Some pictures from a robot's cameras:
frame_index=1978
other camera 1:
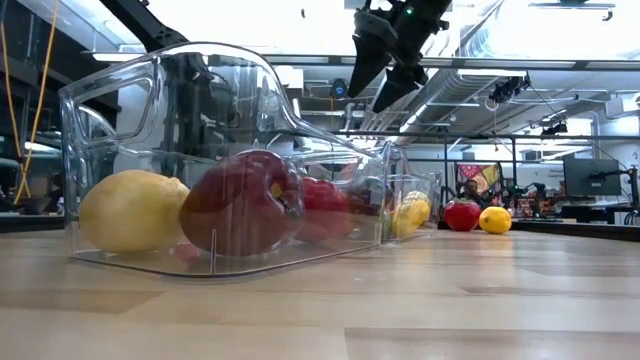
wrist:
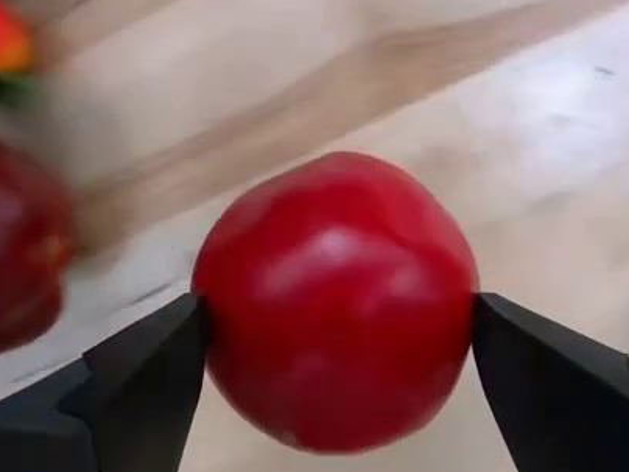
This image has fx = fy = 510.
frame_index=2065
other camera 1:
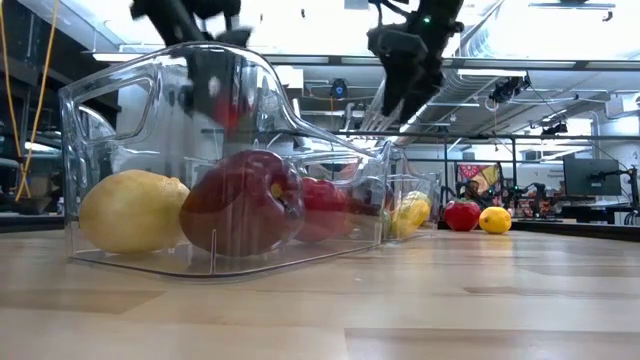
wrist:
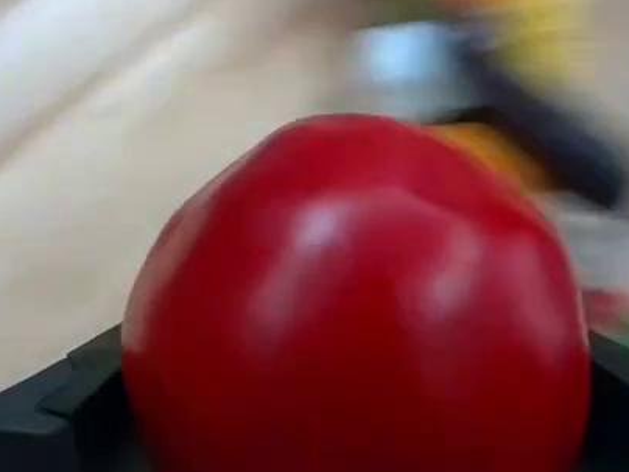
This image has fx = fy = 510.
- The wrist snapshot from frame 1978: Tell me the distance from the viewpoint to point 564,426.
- Somewhere near 3.0 inches.
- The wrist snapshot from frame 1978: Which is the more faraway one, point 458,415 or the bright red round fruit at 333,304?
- Point 458,415, by depth.
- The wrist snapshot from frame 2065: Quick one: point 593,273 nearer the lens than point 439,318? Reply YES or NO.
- NO
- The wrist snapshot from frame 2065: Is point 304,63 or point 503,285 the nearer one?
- That's point 503,285.
